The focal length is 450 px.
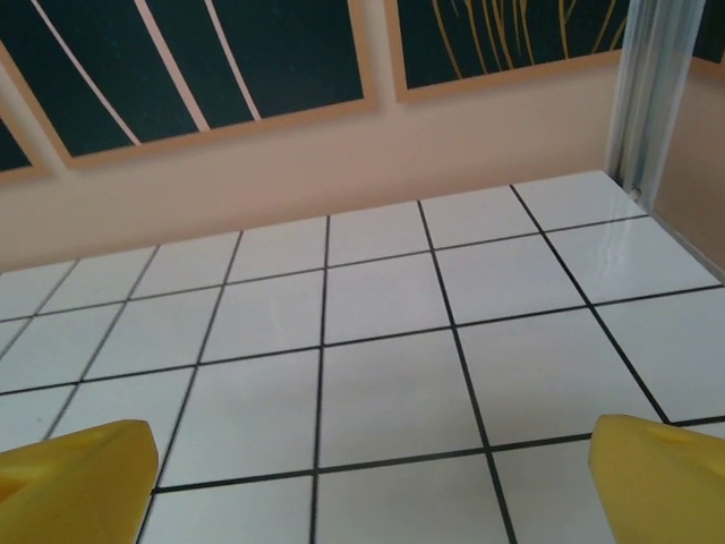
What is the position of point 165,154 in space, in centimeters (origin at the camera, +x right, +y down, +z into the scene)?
(-20.4, -12.7, 46.3)

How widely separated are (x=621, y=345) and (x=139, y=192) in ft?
1.562

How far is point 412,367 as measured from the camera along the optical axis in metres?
0.308

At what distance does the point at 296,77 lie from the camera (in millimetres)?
425

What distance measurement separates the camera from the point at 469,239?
1.359ft

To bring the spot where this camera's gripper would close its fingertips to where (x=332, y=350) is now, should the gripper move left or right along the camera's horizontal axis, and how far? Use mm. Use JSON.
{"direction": "left", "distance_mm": 24}

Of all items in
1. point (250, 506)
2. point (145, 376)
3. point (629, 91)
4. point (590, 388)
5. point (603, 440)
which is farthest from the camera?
point (629, 91)

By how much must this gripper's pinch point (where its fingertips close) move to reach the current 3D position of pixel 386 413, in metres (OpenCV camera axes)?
(0.014, 0.052, 0.190)

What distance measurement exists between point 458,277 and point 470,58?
21.5 cm

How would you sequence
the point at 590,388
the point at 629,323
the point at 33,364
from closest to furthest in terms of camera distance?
the point at 590,388, the point at 629,323, the point at 33,364

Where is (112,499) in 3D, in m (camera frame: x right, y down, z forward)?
(-0.044, 0.039, 0.078)

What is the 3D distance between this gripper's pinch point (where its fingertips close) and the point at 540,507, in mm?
177

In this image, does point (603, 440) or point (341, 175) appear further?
point (341, 175)

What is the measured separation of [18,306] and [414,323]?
0.414 m

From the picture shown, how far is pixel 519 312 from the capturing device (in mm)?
331

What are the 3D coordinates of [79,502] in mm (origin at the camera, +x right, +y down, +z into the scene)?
(-44, 35, 69)

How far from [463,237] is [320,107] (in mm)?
191

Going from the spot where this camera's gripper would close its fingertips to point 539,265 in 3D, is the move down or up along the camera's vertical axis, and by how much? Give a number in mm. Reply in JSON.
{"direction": "up", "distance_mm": 43}

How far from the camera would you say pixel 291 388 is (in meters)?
0.312

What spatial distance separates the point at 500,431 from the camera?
0.853ft

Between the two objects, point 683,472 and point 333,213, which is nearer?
point 683,472

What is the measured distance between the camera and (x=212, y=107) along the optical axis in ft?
1.434

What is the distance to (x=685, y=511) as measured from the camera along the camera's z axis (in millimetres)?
66

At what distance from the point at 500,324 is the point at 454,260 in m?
0.087

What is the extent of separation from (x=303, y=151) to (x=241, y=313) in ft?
0.612

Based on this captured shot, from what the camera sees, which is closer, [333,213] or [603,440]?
[603,440]

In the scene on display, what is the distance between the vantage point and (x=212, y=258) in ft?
1.532
